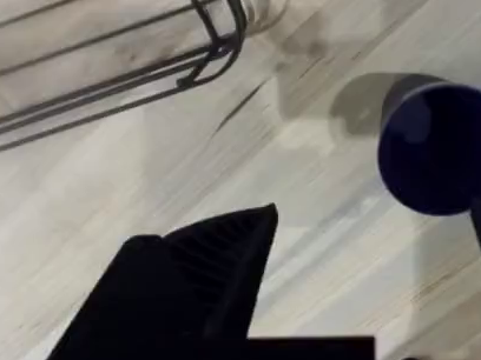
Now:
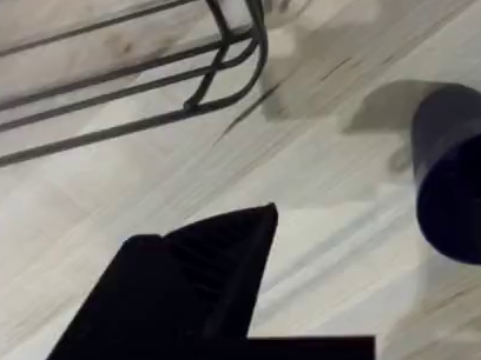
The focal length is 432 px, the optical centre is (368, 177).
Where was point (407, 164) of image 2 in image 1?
hidden
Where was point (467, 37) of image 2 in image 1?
[424, 31]
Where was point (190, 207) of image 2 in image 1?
[189, 202]
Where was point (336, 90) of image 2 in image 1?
[313, 85]
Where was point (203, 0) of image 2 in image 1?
[194, 10]
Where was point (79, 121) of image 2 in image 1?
[90, 125]
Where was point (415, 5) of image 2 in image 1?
[376, 6]
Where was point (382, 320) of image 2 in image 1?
[374, 309]
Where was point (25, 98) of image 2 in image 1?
[44, 106]
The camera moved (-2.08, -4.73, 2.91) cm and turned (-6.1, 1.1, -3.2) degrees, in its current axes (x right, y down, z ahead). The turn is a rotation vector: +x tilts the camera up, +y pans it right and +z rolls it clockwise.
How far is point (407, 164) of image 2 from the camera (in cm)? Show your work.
Same point in image 1: hidden, so can't triangulate
Depth ≈ 30.8 cm
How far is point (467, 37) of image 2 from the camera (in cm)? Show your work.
Same point in image 1: (424, 31)
Lens distortion: small
With the camera's turn undone = (424, 31) rotated by (6.1, -1.1, 3.2) degrees = (427, -19)
Shift in y = -19 - 37 = -56 px
Pixels from centre = -19 - 177 = -196 px
Depth = (focal length · move down - pixels from centre · move ahead) / shift = (432 · (-4.73) - (-196) · 2.91) / (-56) = (-2043.36 - (-570.36)) / (-56) = -1473 / (-56) = 26.3 cm
